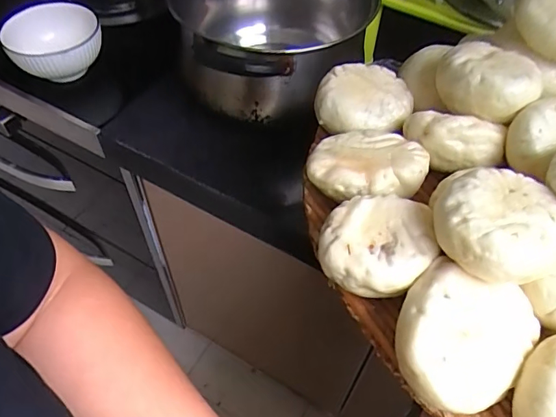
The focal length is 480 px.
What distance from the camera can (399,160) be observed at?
1.248ft

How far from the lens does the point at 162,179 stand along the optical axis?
62.1cm

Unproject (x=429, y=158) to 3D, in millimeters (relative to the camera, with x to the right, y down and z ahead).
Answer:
(123, -41, 390)

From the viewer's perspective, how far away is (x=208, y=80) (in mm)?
531

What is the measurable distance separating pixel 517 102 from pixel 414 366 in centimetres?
22.6

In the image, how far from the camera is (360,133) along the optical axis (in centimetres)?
41.6

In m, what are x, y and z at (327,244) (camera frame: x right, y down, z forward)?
(0.035, 0.026, 0.344)

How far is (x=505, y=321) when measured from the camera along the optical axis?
30.7cm

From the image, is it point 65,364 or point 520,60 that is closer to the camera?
point 65,364

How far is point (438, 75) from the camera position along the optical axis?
0.42m

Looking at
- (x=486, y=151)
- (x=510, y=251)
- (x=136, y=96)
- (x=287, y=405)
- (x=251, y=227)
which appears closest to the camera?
(x=510, y=251)

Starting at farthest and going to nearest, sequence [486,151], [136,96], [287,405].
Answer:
1. [287,405]
2. [136,96]
3. [486,151]

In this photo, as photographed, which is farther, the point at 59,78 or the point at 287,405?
the point at 287,405

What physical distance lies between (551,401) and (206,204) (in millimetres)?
427

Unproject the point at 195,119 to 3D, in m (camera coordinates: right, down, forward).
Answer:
(-0.108, -0.116, 0.625)

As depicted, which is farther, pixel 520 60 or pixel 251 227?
pixel 251 227

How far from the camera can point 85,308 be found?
12.42 inches

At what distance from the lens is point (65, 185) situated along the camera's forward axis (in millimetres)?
910

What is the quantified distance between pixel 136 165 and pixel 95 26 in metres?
0.21

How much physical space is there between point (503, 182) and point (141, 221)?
0.66 meters

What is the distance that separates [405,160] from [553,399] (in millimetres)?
191

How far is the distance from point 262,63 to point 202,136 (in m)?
0.19

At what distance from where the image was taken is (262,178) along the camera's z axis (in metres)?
0.69
